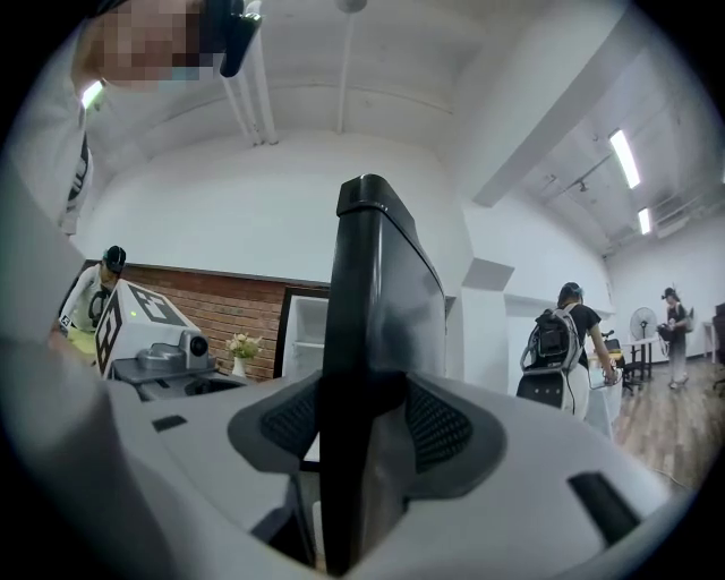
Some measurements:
The estimated depth of point (x=266, y=309) from the camera is one hundred four centimetres.
The estimated depth of point (x=517, y=326) from the camera is one hundred twenty-three centimetres.
The estimated depth of point (x=500, y=324) from the camera is one hundred three centimetres.
The estimated depth of point (x=320, y=178) from the camera is one hundred twenty-one centimetres.
The estimated depth of point (x=454, y=222) from the camera is one hundred fourteen centimetres.
